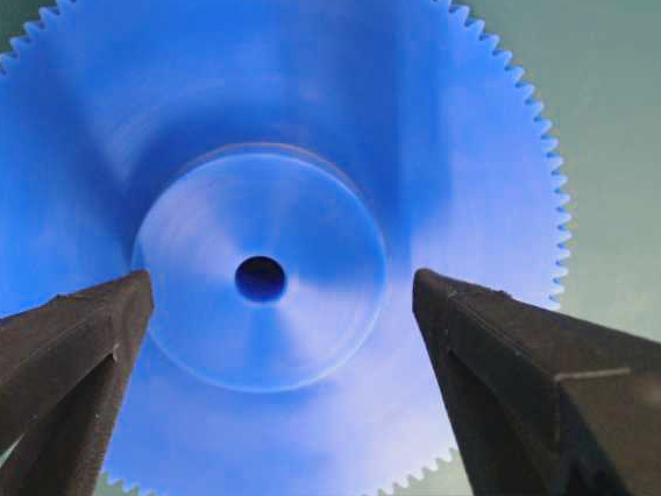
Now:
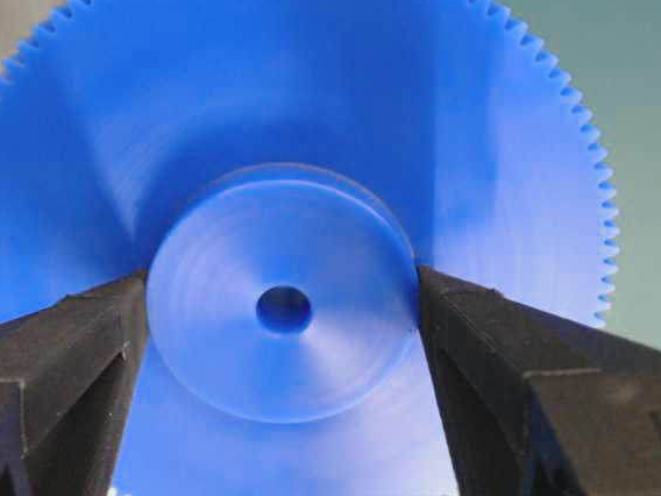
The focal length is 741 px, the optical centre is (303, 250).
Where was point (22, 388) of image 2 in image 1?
on the gripper
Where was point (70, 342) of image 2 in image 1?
on the gripper
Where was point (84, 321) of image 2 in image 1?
on the gripper
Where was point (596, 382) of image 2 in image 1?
on the gripper
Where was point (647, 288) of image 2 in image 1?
out of view
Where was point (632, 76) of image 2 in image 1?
out of view
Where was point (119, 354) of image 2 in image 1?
on the gripper
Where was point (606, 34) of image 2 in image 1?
out of view
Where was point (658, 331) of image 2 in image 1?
out of view
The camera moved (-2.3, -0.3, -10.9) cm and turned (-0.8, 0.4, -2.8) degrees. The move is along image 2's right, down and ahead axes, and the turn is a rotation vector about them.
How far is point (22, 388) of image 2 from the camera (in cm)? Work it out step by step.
Same point in image 1: it moves with the camera, so can't triangulate
Estimated depth ≈ 10.1 cm
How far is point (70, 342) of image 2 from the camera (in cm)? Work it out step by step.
Same point in image 1: it moves with the camera, so can't triangulate
Estimated depth ≈ 11.7 cm
